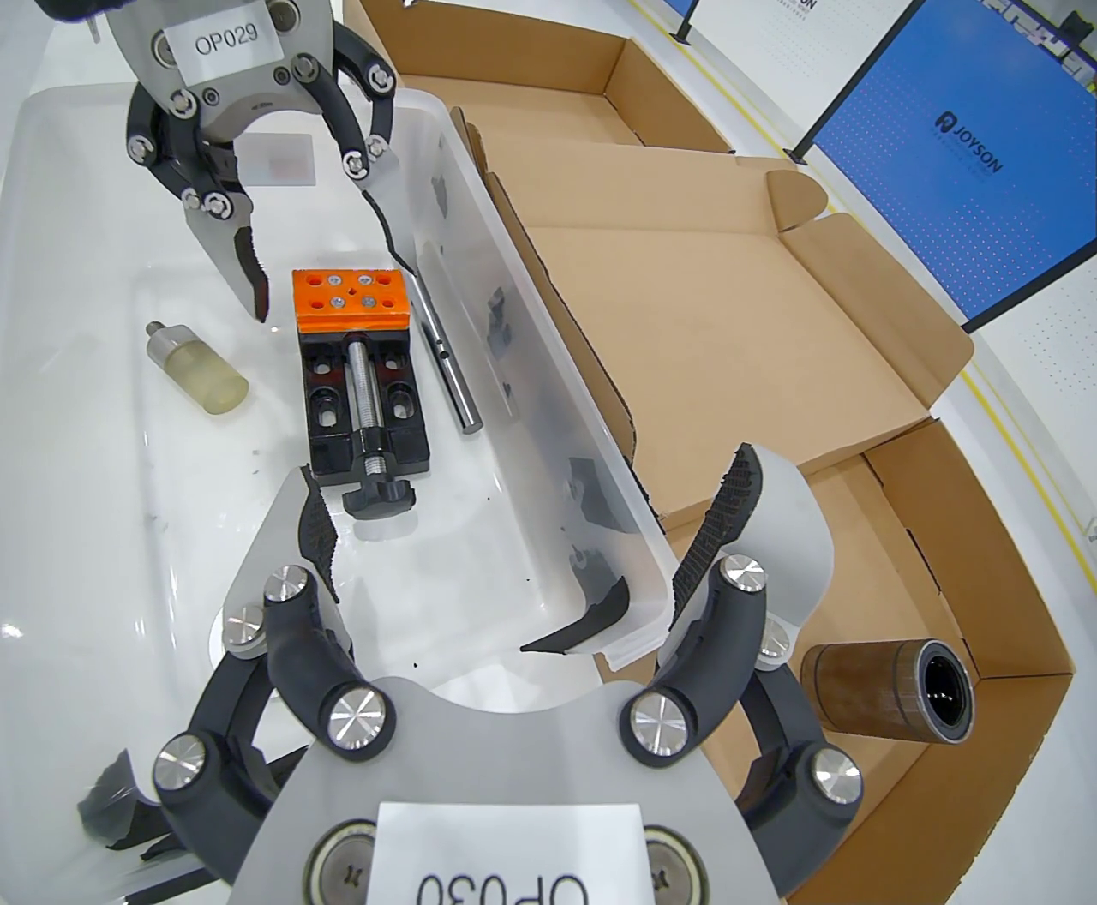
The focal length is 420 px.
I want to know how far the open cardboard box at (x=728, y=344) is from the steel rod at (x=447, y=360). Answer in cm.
I'd say 18.6 cm.
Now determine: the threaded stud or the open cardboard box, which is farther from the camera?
That would be the open cardboard box.
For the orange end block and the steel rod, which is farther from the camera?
That would be the steel rod.
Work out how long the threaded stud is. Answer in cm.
Probably 6.3 cm.
